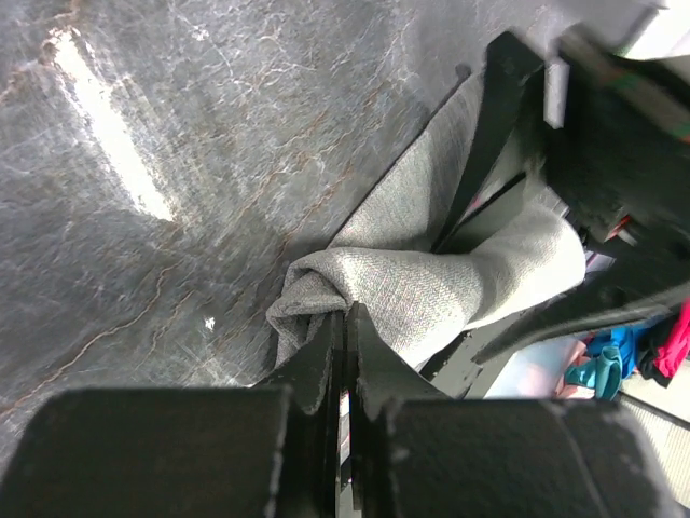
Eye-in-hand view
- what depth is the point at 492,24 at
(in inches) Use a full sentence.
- The distance from the camera to the point at 492,24 is 7.9 inches.
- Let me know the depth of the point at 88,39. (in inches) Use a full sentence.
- From the viewpoint of this photo, the point at 88,39 is 3.4 inches away.
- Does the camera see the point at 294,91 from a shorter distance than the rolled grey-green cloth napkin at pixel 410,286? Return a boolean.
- True
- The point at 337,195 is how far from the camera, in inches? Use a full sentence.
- From the lens, the point at 337,195 is about 6.2 inches away.
